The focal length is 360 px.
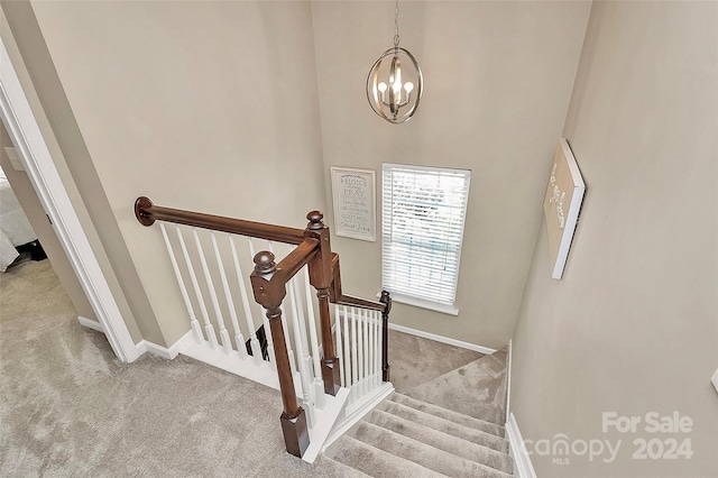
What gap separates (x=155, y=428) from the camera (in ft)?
5.82

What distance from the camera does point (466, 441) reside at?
2508 millimetres

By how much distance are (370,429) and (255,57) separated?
2715 millimetres

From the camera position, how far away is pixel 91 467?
1608mm

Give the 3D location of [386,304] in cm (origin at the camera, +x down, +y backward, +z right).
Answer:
(53, -289, 22)

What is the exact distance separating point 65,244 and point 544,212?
3.21 m

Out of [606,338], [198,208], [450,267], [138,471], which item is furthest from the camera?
[450,267]

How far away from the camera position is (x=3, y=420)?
181 centimetres

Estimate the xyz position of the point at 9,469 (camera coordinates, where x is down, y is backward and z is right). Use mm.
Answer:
(1021, -1596, -1548)

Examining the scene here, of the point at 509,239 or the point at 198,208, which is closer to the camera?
the point at 198,208

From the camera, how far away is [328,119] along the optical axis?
362cm

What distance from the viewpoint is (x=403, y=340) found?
445cm

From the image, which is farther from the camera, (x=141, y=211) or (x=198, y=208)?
(x=198, y=208)

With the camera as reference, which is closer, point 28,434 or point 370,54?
point 28,434

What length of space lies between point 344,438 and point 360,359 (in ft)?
2.47

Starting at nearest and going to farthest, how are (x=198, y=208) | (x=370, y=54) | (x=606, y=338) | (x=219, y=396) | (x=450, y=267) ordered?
(x=606, y=338)
(x=219, y=396)
(x=198, y=208)
(x=370, y=54)
(x=450, y=267)

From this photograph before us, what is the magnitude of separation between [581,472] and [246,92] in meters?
2.81

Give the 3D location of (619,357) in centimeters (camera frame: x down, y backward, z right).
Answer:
(38, -116, 84)

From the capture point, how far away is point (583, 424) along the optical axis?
139 centimetres

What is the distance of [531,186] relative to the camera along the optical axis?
315 cm

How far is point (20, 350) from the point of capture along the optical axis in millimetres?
2254

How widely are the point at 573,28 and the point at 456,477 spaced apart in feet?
9.98

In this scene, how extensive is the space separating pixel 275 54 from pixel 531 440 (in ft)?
10.5
